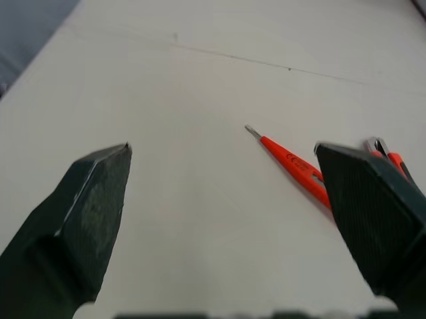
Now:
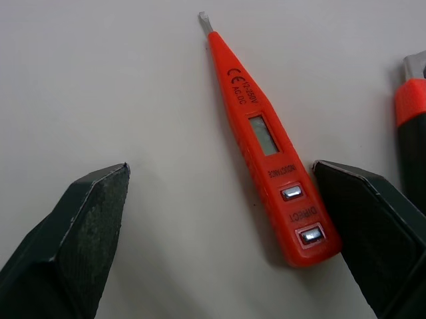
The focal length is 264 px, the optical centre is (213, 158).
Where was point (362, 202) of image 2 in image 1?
on the gripper
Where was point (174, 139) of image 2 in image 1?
[266, 209]
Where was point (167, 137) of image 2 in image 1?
[262, 208]
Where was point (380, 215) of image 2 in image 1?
on the gripper
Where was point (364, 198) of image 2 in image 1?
on the gripper
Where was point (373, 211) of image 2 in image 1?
on the gripper
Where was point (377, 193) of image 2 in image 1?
on the gripper
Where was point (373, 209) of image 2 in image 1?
on the gripper
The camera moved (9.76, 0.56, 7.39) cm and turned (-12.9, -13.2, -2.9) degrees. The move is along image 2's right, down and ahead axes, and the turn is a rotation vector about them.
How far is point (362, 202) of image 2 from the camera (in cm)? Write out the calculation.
Match in image 1: it moves with the camera, so can't triangulate
Depth ≈ 7.0 cm
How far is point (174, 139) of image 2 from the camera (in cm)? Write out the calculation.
Match in image 1: (266, 209)
Lens distortion: small
Without the rotation = (266, 209) rotated by (12.9, 13.2, 2.9) degrees = (331, 155)
Parallax in x = 331 - 174 = 157 px
Pixels from centre = 331 - 213 = 118 px
Depth = (focal length × move right - pixels from centre × move ahead) / parallax = (264 × 9.76 - 118 × 7.39) / 157 = (2576.64 - 872.02) / 157 = 1704.62 / 157 = 10.9 cm
